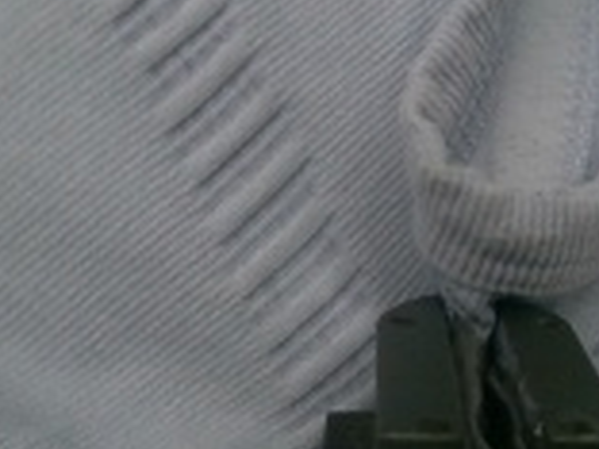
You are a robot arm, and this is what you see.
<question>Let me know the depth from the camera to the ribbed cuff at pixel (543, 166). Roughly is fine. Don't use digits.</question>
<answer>ten centimetres</answer>
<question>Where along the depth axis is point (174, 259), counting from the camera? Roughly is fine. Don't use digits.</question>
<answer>ten centimetres</answer>
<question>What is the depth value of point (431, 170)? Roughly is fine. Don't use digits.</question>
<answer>nine centimetres</answer>
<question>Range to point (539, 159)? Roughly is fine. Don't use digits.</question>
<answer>ten centimetres</answer>
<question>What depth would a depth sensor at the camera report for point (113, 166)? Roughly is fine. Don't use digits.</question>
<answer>ten centimetres</answer>
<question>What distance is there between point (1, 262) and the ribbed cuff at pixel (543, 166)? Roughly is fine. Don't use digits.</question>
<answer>six centimetres</answer>
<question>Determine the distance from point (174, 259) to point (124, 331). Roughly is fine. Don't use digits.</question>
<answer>one centimetre</answer>
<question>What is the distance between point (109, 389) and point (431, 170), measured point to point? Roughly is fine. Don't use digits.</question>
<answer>four centimetres</answer>
